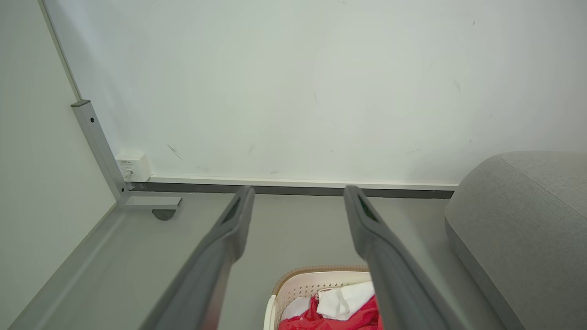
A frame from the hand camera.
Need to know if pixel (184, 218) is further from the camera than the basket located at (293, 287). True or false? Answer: True
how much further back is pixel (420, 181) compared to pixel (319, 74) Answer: 0.222 m
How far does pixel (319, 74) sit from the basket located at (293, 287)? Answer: 0.559 m
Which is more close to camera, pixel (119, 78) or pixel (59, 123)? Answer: Pixel (59, 123)
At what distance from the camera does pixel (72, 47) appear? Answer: 0.585 m
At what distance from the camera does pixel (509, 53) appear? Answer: 0.614 m
